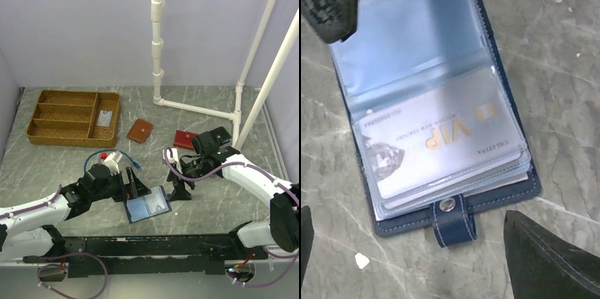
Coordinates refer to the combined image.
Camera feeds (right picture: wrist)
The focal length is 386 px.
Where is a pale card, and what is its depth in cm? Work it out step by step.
Location: (441, 151)
Edges: (367, 168), (508, 109)
Size in pixels = sqrt((508 - 367)^2 + (168 - 109)^2) = 153 px
Physical size: about 9.1 cm
Depth = focal length * physical size / size in pixels = 386 * 9.1 / 153 = 23.0 cm
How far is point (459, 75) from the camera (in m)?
0.231
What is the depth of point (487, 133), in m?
0.221
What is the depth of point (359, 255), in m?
0.247
